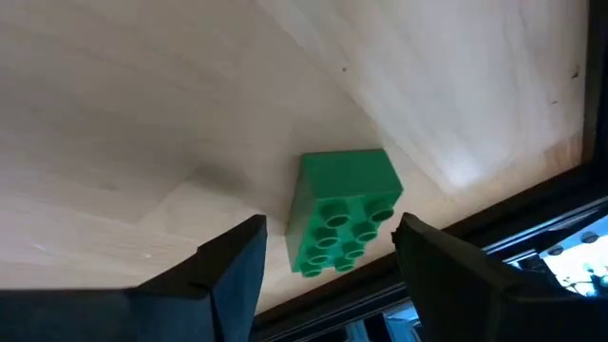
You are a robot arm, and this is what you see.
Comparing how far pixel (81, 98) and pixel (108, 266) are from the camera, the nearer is pixel (81, 98).
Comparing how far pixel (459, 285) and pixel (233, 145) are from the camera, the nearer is pixel (459, 285).
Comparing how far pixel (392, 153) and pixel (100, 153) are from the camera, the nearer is pixel (100, 153).
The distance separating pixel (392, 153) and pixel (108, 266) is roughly 5.3 in.
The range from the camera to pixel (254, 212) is 5.1 in.
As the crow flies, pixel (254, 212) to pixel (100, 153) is 2.4 in.
